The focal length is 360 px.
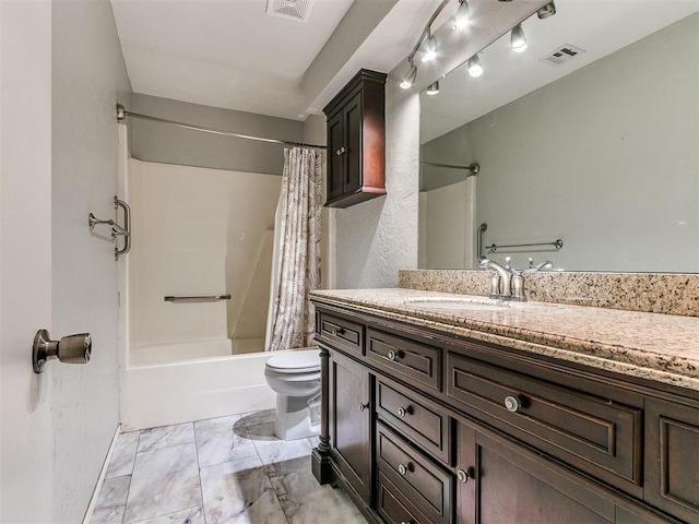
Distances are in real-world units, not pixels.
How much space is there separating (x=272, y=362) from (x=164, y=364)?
2.52 feet

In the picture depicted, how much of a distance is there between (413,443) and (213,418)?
181cm

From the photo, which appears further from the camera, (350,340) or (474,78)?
(474,78)

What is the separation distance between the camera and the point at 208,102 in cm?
321

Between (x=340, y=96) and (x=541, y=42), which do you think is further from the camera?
(x=340, y=96)

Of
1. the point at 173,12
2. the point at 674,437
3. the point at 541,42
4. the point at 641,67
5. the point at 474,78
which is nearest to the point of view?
the point at 674,437

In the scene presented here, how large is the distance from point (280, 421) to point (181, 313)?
1572 mm

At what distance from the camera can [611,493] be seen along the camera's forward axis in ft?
1.88

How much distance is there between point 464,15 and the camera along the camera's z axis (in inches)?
58.7

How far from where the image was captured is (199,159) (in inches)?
129

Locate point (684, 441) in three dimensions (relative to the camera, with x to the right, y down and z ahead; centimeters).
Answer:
(45, 24, 49)

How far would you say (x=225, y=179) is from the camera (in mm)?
3314

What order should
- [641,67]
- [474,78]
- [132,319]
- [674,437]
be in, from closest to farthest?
[674,437] < [641,67] < [474,78] < [132,319]

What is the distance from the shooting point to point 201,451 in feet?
6.63

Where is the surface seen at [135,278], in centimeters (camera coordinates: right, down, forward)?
(-179, 14, 304)

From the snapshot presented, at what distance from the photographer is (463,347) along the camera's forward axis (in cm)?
86

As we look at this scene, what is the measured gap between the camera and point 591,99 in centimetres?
120

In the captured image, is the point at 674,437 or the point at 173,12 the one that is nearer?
the point at 674,437

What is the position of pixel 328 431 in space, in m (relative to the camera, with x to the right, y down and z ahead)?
(-0.10, 0.80, 1.71)

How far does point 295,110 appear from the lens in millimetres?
3402

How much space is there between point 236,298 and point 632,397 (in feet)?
10.7

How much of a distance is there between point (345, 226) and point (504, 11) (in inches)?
60.2

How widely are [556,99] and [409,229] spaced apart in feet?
3.19
